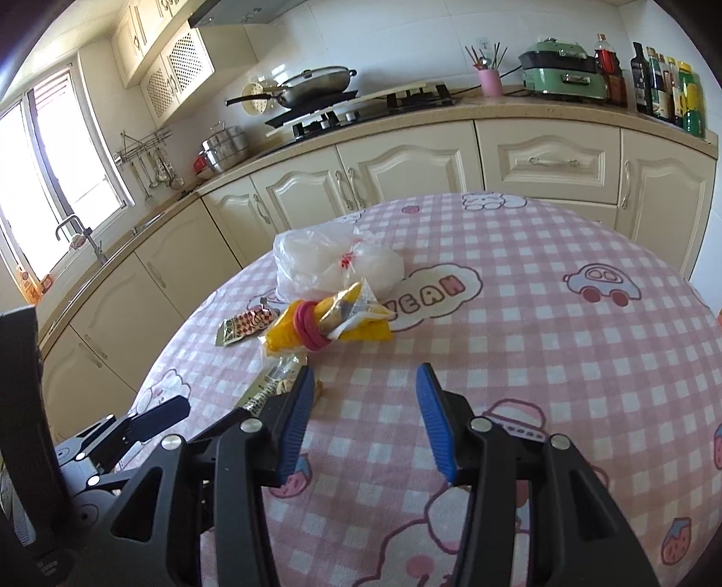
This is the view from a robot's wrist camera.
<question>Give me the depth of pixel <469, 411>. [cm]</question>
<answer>8.5 centimetres</answer>
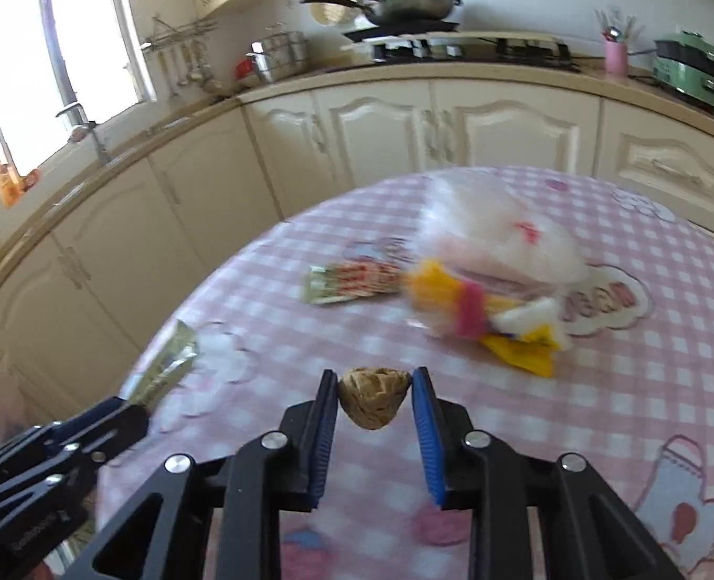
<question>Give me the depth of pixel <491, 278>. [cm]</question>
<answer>16.9 centimetres</answer>
